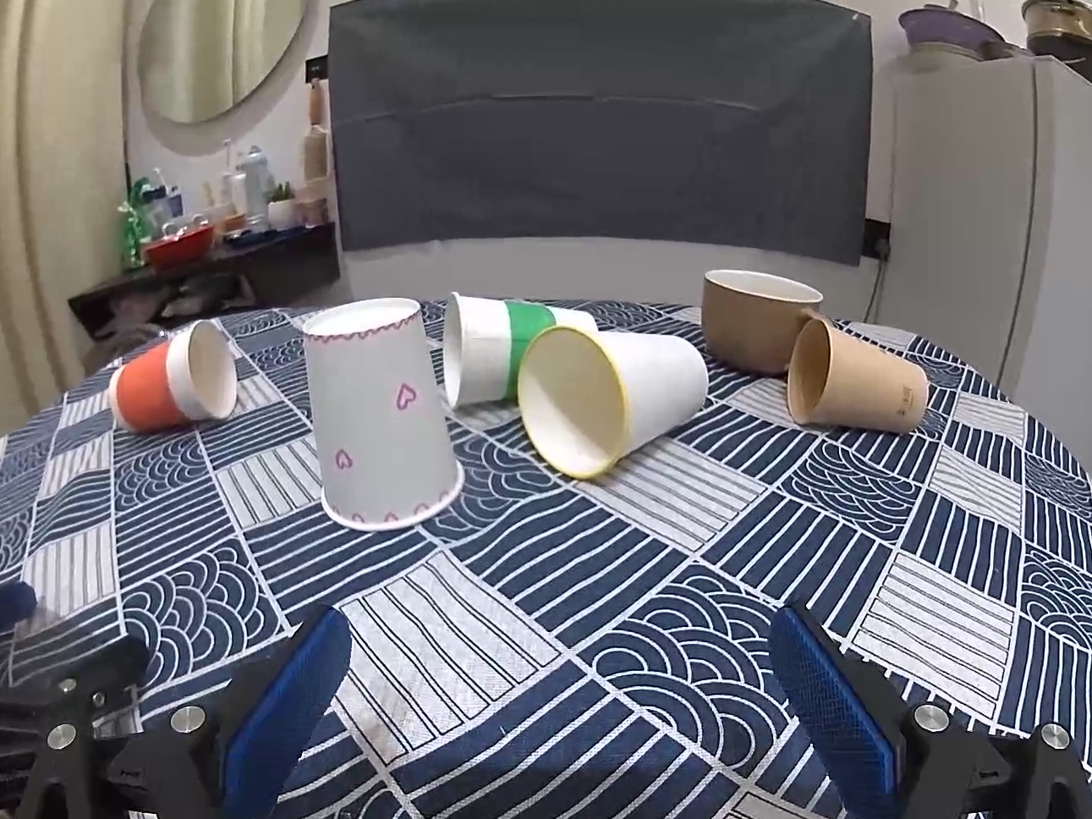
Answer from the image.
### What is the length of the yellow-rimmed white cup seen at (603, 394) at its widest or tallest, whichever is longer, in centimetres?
9.9 cm.

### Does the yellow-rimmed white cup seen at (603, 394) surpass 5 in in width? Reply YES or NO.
NO.

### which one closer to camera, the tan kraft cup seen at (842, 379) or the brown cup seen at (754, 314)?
The tan kraft cup.

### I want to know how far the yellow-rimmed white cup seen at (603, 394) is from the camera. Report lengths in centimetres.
25.2 cm.

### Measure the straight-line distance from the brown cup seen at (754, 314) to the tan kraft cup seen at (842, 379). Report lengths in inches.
3.9 in.

